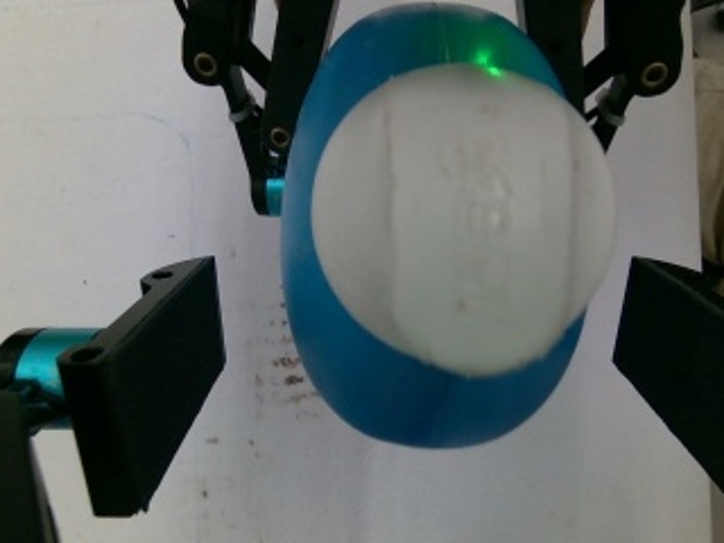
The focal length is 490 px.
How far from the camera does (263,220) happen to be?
0.972 feet

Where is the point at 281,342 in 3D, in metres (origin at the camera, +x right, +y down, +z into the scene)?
(-0.047, 0.042, 0.292)

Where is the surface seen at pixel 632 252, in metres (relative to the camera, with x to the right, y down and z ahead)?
(0.158, -0.011, 0.281)

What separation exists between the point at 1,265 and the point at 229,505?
20.3 centimetres

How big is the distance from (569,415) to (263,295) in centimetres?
19.2

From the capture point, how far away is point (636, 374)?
0.099 metres

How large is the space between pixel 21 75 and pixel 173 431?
32.6 cm

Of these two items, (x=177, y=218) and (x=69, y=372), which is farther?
(x=177, y=218)

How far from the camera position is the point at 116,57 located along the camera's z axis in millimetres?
306

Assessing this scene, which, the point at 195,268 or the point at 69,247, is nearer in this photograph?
the point at 195,268

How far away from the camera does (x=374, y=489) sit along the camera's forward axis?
0.938ft

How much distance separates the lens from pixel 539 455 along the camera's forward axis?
0.920 feet

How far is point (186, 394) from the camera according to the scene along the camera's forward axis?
0.294 ft

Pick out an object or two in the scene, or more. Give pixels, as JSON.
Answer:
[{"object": "cap", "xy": [462, 227]}]

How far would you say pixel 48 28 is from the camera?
310 mm

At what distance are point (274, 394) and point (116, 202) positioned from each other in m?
0.152

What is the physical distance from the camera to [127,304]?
11.81 inches
